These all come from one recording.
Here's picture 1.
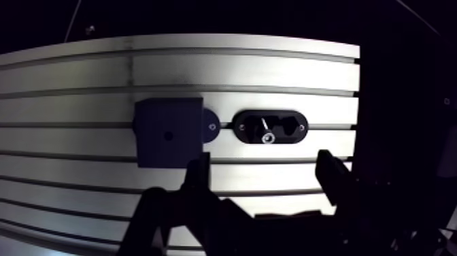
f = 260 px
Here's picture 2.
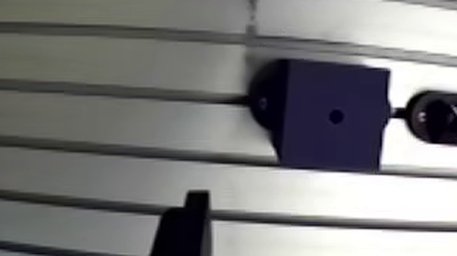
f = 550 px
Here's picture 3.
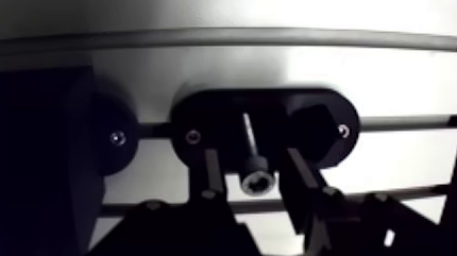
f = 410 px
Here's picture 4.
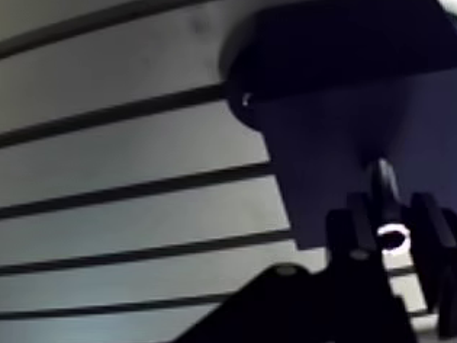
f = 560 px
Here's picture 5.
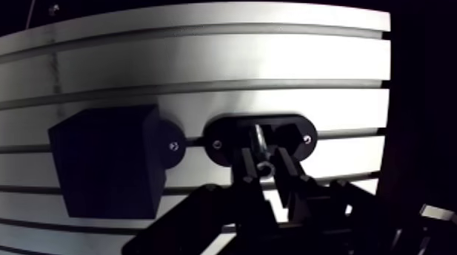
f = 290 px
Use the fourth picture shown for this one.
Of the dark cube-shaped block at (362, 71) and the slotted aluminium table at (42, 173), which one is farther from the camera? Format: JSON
{"answer": "slotted aluminium table"}
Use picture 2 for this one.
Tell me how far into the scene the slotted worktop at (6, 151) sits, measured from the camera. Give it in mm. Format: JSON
{"answer_mm": 461}
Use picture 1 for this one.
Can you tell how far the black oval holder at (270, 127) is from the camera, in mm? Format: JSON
{"answer_mm": 316}
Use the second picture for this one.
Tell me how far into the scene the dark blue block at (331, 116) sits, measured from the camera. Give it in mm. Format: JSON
{"answer_mm": 389}
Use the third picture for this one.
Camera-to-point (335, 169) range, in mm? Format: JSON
{"answer_mm": 240}
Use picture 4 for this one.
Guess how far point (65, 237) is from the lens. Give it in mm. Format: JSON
{"answer_mm": 336}
